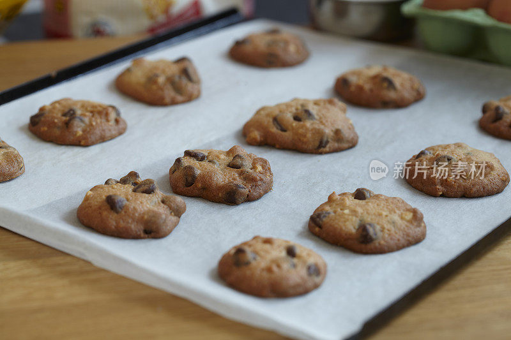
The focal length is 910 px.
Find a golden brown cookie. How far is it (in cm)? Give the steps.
Pixel: (303, 126)
Endpoints: (243, 126), (353, 127)
Span in the image = sqrt((353 - 243)^2 + (127 - 126)^2) = 110 px
Actual span ≈ 7.2 cm
Distance from the camera = focal length * actual span / span in the image = 910 * 7.2 / 110 = 59.6 cm
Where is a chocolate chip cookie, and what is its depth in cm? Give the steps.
Pixel: (367, 222)
Endpoints: (310, 218), (425, 227)
Span in the image = sqrt((425 - 310)^2 + (227 - 218)^2) = 115 px
Actual span ≈ 6.3 cm
Distance from the camera = focal length * actual span / span in the image = 910 * 6.3 / 115 = 49.9 cm
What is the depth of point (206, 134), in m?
0.61
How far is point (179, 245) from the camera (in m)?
0.49
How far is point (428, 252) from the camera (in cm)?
48.3
